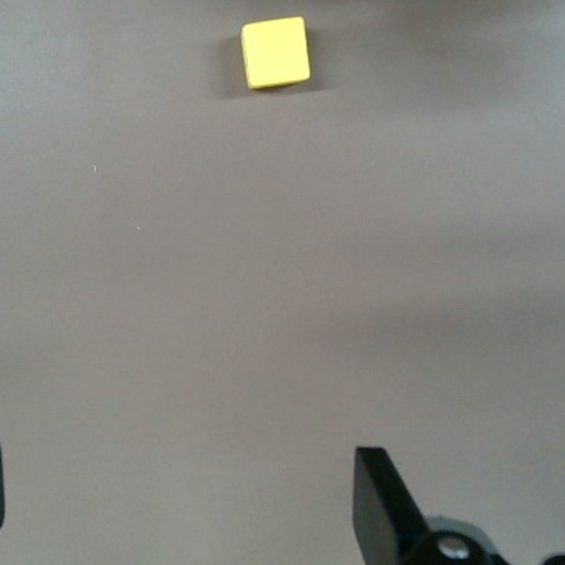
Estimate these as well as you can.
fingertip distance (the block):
0.387 m.
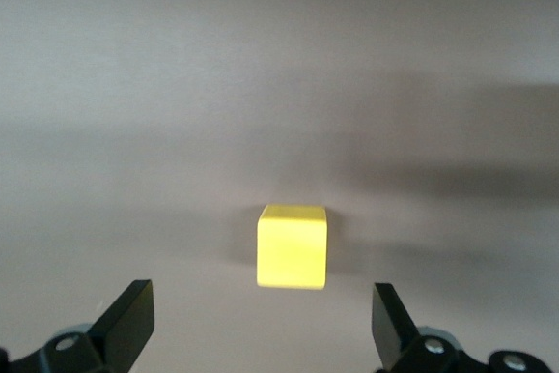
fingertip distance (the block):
0.102 m.
